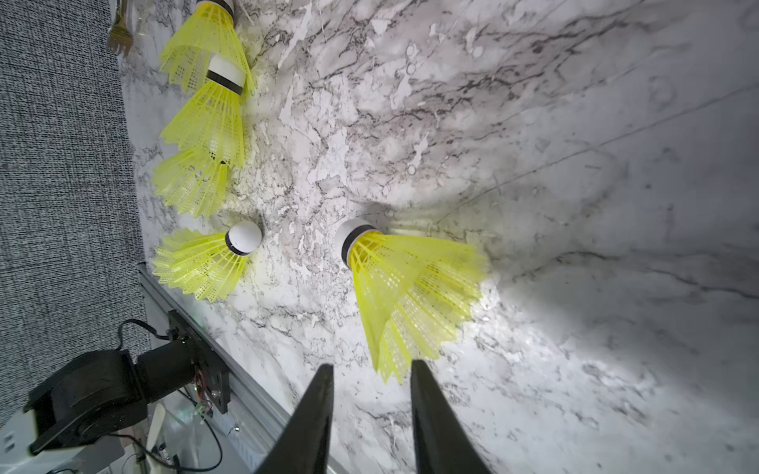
> The shuttlecock at pixel (201, 262): left or right of the hand?
Left.
> What's the depth of the shuttlecock at pixel (201, 262) in this frame?
Around 25.0 centimeters.
